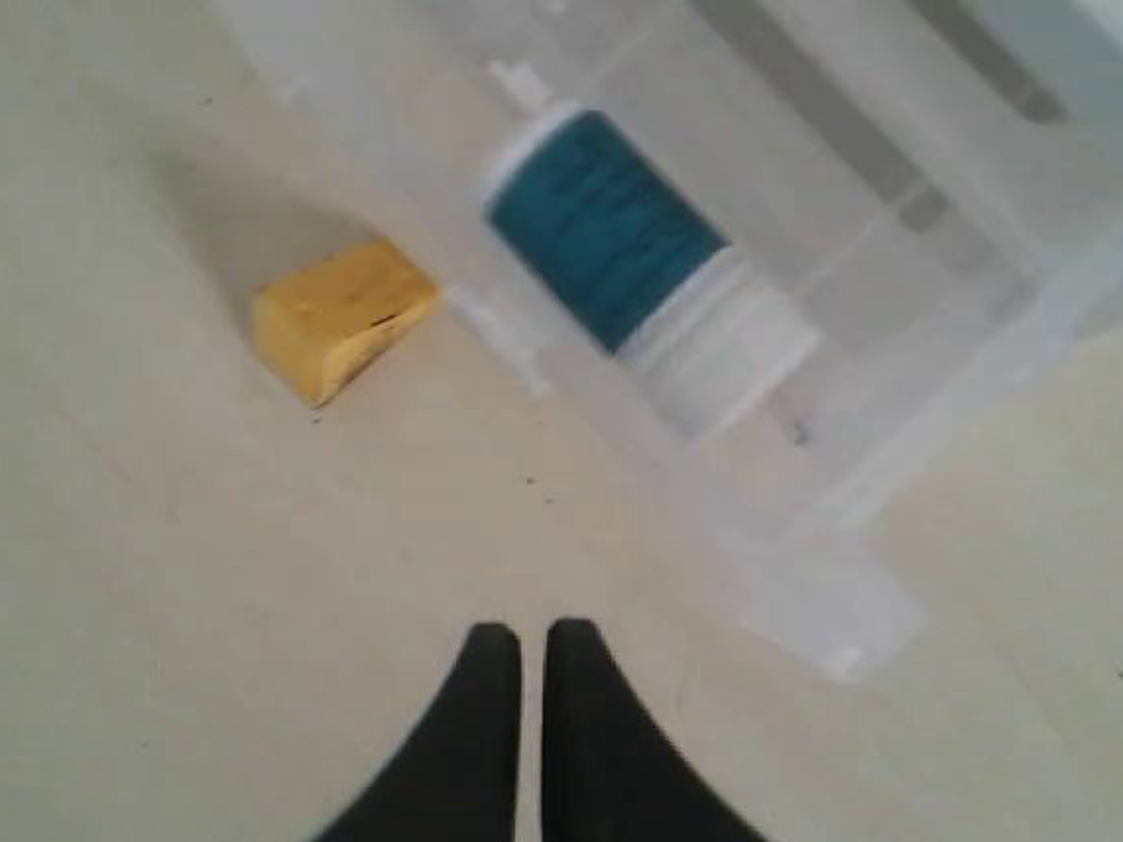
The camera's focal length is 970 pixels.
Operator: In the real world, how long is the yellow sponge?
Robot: approx. 2.6 in
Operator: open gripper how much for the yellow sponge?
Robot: approx. 1.6 in
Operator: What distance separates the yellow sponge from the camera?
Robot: approx. 13.4 in
